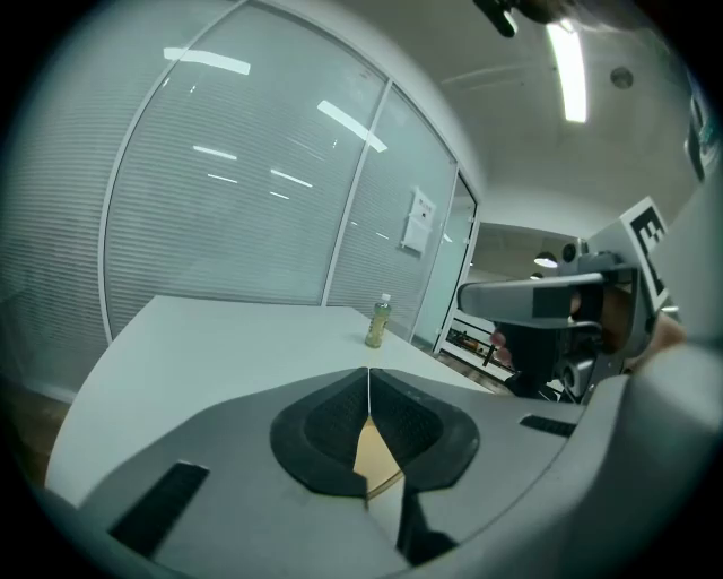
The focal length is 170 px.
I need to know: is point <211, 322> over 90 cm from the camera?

no

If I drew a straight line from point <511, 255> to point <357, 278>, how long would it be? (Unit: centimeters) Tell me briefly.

Close to 381.3 cm.

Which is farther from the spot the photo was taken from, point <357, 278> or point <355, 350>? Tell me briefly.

Point <357, 278> is more distant.

